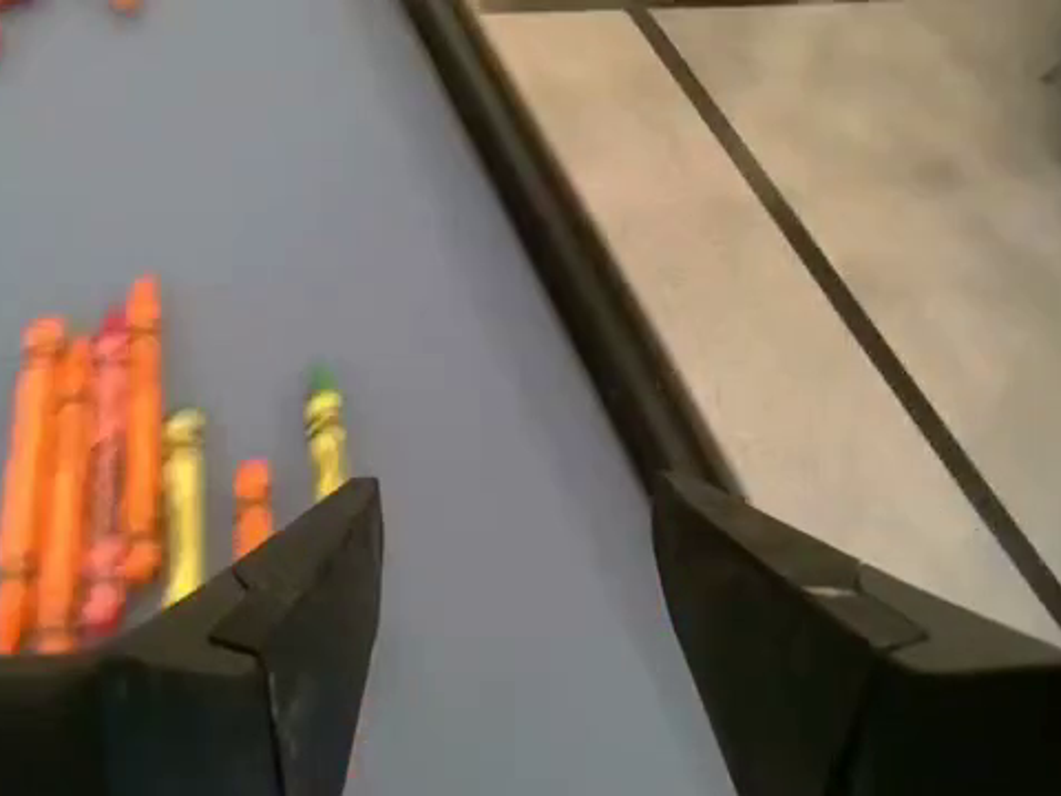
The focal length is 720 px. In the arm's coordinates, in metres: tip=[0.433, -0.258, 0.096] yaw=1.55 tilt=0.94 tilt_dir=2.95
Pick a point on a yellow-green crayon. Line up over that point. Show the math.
Yellow-green crayon: pixel (323, 401)
Where the gripper would land: (394, 658)
Offset right in the picture ≈ -0.025 m
Offset up in the picture ≈ 0.070 m
Picture right, in the arm's axes = (cos(yaw), sin(yaw)) = (cos(1.55), sin(1.55)) = (0.021, 1.000)
Picture up, in the arm's axes = (-sin(yaw), cos(yaw)) = (-1.000, 0.021)
Move = offset right × picture right + offset up × picture up = -0.025 × (0.021, 1.000) + 0.070 × (-1.000, 0.021) = (-0.071, -0.024) m
Target = tip + move = (0.433, -0.258) + (-0.071, -0.024) = (0.362, -0.282) m
Distance to move = √((-0.071)² + (-0.024)²) = 0.075 m
Lined up already (within 0.02 m)? 0.075 ≥ 0.02, so no
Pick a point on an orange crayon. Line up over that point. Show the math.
Orange crayon: pixel (43, 339)
Where the gripper would land: (394, 658)
Offset right in the picture ≈ -0.106 m
Offset up in the picture ≈ 0.080 m
Picture right, in the arm's axes = (cos(yaw), sin(yaw)) = (cos(1.55), sin(1.55)) = (0.021, 1.000)
Picture up, in the arm's axes = (-sin(yaw), cos(yaw)) = (-1.000, 0.021)
Move = offset right × picture right + offset up × picture up = -0.106 × (0.021, 1.000) + 0.080 × (-1.000, 0.021) = (-0.082, -0.104) m
Target = tip + move = (0.433, -0.258) + (-0.082, -0.104) = (0.351, -0.362) m
Distance to move = √((-0.082)² + (-0.104)²) = 0.132 m
Lined up already (within 0.02 m)? 0.132 ≥ 0.02, so no
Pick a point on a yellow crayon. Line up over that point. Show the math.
Yellow crayon: pixel (186, 423)
Where the gripper would land: (394, 658)
Offset right in the picture ≈ -0.062 m
Offset up in the picture ≈ 0.059 m
Picture right, in the arm's axes = (cos(yaw), sin(yaw)) = (cos(1.55), sin(1.55)) = (0.021, 1.000)
Picture up, in the arm's axes = (-sin(yaw), cos(yaw)) = (-1.000, 0.021)
Move = offset right × picture right + offset up × picture up = -0.062 × (0.021, 1.000) + 0.059 × (-1.000, 0.021) = (-0.060, -0.061) m
Target = tip + move = (0.433, -0.258) + (-0.060, -0.061) = (0.373, -0.319) m
Distance to move = √((-0.060)² + (-0.061)²) = 0.086 m
Lined up already (within 0.02 m)? 0.086 ≥ 0.02, so no
